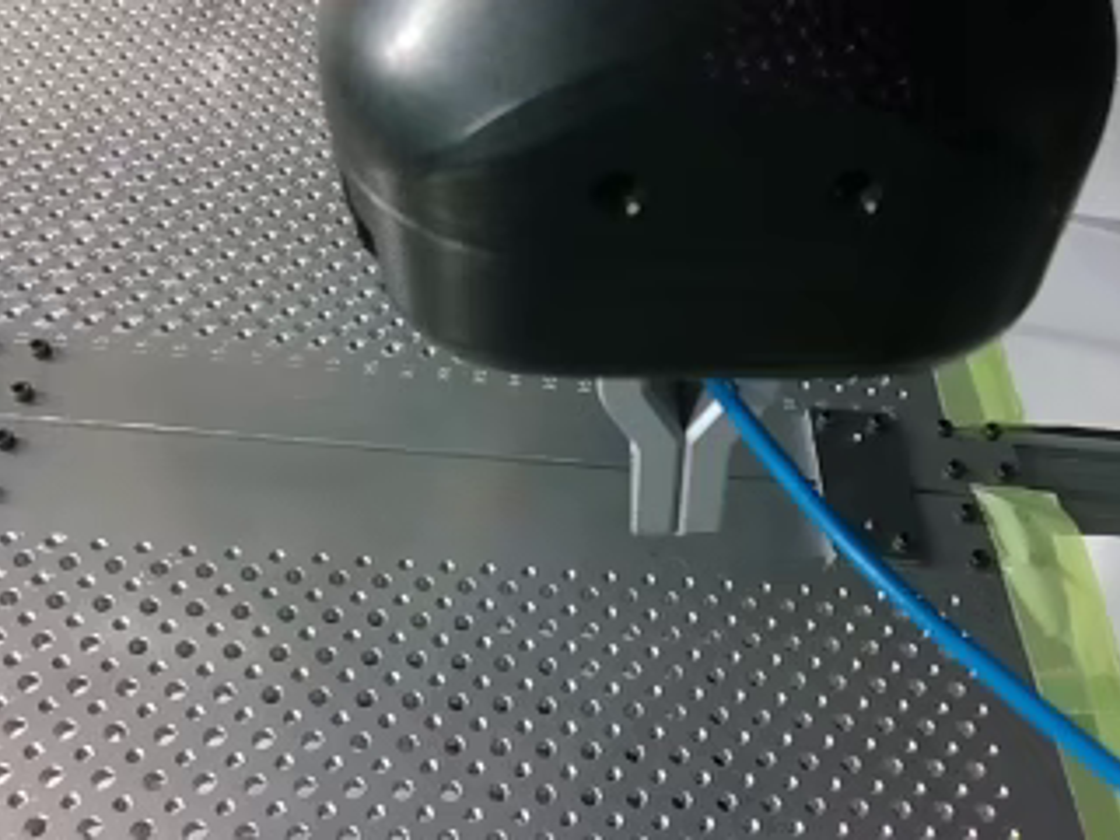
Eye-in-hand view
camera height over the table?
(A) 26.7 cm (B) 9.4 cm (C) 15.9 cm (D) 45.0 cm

D

